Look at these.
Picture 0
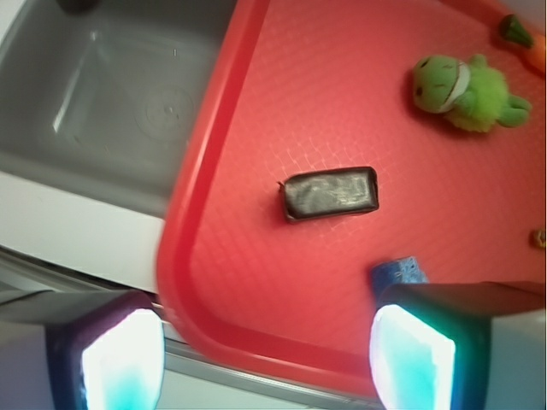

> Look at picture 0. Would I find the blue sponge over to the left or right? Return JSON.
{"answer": "right"}
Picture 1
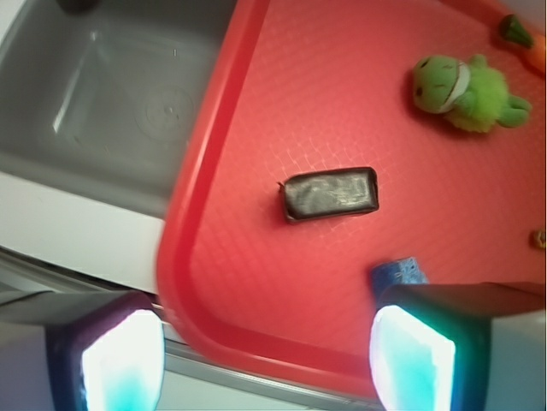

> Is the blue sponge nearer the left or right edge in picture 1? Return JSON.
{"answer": "right"}
